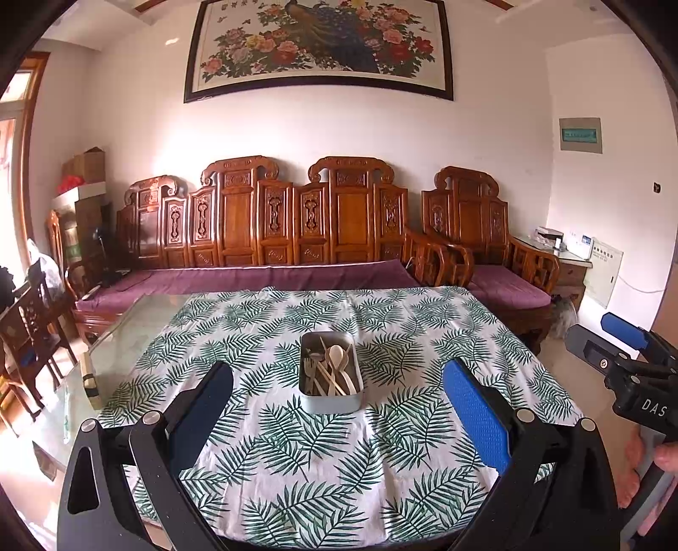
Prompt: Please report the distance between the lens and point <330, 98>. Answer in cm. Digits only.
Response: 130.8

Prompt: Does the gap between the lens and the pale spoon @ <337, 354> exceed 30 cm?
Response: yes

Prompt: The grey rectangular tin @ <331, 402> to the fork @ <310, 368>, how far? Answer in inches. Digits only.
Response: 5.0

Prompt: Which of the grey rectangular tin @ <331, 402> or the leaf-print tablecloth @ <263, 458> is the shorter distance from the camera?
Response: leaf-print tablecloth

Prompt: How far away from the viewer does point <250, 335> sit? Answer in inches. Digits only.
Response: 27.3

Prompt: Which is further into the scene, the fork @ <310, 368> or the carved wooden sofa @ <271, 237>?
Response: carved wooden sofa

